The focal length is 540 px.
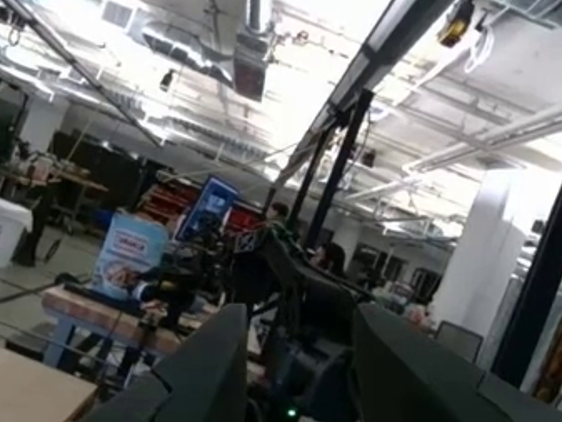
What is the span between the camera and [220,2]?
4332 mm

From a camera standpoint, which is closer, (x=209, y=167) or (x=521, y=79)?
(x=521, y=79)

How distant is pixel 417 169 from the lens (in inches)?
207.06

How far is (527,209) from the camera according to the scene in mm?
4788

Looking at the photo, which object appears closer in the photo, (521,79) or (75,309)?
(75,309)

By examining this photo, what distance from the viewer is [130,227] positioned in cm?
181.8

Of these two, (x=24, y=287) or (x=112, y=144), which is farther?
(x=112, y=144)

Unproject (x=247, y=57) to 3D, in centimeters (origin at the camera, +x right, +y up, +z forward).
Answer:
(-27.6, 123.4, 440.8)

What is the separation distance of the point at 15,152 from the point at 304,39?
10.174 feet

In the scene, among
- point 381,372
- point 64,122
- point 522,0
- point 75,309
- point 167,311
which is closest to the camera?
point 381,372

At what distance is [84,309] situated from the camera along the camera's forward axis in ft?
5.748

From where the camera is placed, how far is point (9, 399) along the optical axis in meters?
0.567

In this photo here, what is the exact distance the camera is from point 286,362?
1.763ft

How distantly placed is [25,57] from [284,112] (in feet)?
8.485

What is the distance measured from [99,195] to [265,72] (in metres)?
2.105

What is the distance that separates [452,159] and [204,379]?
16.981 feet

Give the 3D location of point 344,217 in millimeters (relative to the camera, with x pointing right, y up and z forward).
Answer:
(632, -72, 5514)

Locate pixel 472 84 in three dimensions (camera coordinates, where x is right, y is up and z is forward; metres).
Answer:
(1.390, 0.920, 4.029)

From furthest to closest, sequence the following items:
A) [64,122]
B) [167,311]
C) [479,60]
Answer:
[64,122] → [479,60] → [167,311]

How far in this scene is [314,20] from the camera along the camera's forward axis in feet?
12.950

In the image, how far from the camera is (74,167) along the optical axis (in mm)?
5294

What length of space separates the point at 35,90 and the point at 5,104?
31.6 centimetres

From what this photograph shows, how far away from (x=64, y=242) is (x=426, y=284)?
359.9 cm
